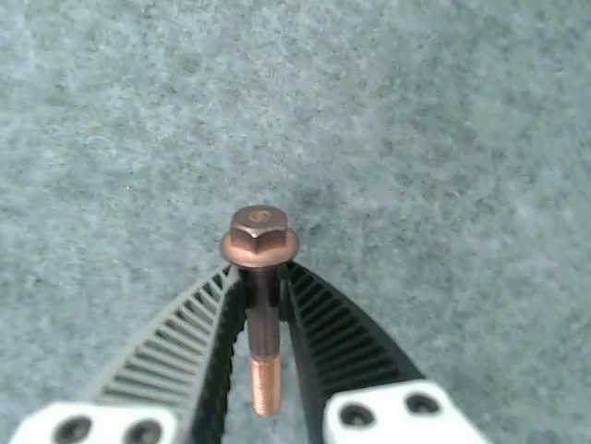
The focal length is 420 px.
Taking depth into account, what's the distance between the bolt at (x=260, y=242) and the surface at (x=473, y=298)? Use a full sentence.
The actual distance between the bolt at (x=260, y=242) and the surface at (x=473, y=298) is close to 9.1cm.

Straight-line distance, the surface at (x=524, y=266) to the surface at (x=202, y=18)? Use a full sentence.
Taking depth into account, the surface at (x=524, y=266) and the surface at (x=202, y=18) are 15.5cm apart.

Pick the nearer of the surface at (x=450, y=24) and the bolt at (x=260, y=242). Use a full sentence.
Between the surface at (x=450, y=24) and the bolt at (x=260, y=242), the lens is nearest to the bolt at (x=260, y=242).

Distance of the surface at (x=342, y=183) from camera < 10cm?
Nope.

